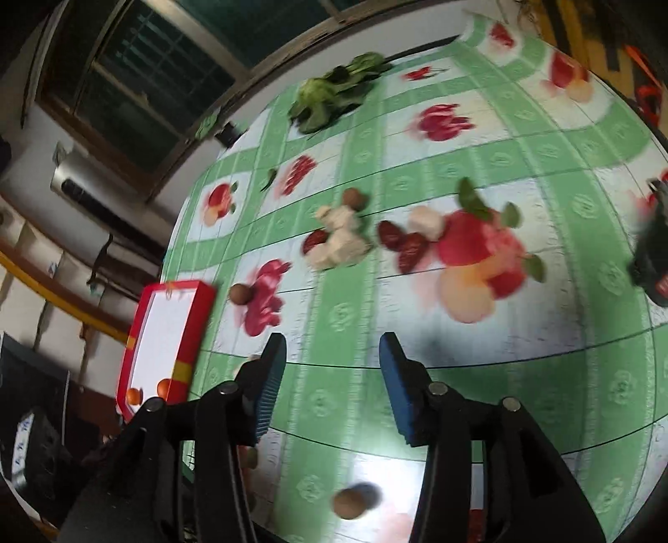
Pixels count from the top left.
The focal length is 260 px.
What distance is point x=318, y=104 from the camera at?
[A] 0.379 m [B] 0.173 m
A
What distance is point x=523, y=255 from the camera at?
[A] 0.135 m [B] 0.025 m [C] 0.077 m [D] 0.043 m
A
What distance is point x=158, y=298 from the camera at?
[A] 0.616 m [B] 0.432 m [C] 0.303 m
B
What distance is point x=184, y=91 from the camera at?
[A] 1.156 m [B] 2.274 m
A
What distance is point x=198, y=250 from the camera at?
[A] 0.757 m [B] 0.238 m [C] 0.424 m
C
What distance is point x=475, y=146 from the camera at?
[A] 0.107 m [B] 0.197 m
B
